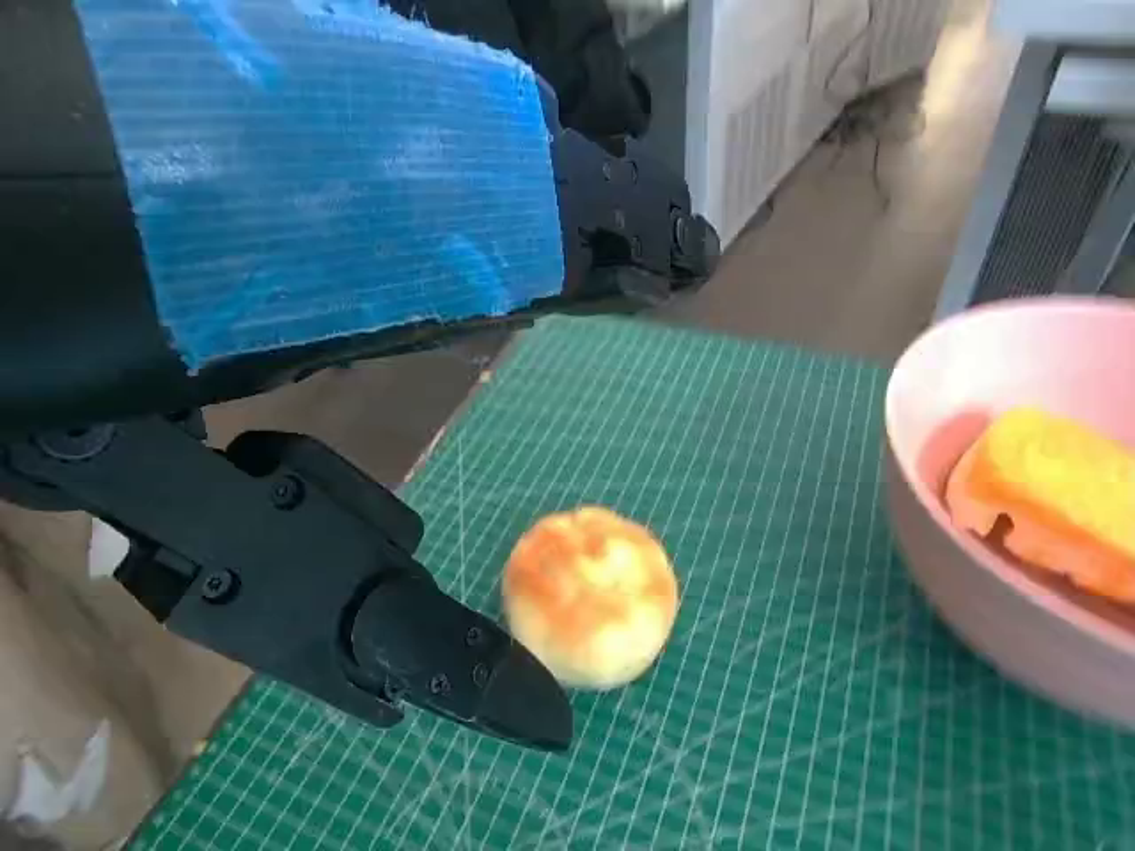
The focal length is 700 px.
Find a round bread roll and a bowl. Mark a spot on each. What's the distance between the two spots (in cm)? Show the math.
Round bread roll: at (589, 577), depth ≈ 28.5 cm
Bowl: at (1050, 353), depth ≈ 32.6 cm
Offset across the image ≈ 24.0 cm
Depth offset = 32.6 - 28.5 = 4.1 cm
Straight-line distance = √(offset across the image² + depth offset²) = √(24.0² + 4.1²) = 24.3 cm
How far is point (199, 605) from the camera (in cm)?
7.7
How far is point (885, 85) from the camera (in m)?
2.266
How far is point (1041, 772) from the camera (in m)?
0.260
